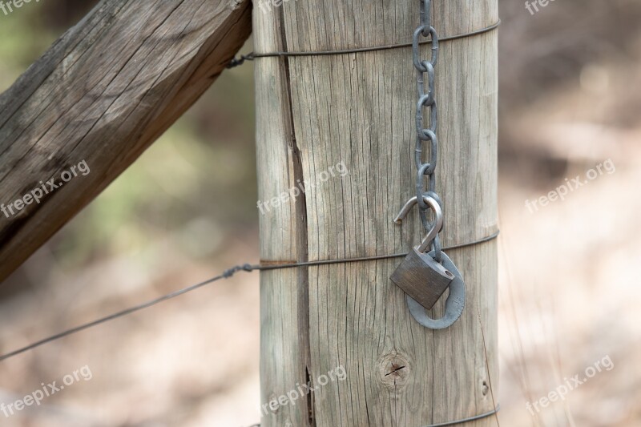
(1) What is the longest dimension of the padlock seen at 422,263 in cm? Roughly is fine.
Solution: 8 centimetres
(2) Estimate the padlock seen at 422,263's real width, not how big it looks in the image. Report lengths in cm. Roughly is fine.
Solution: 4 centimetres
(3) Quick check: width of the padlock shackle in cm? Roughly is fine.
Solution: 3 centimetres
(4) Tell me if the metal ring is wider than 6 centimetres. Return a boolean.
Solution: False
